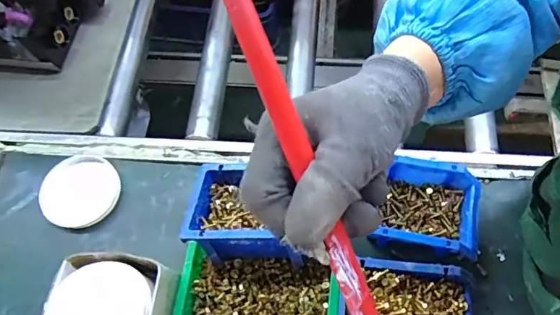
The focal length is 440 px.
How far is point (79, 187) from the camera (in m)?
0.594
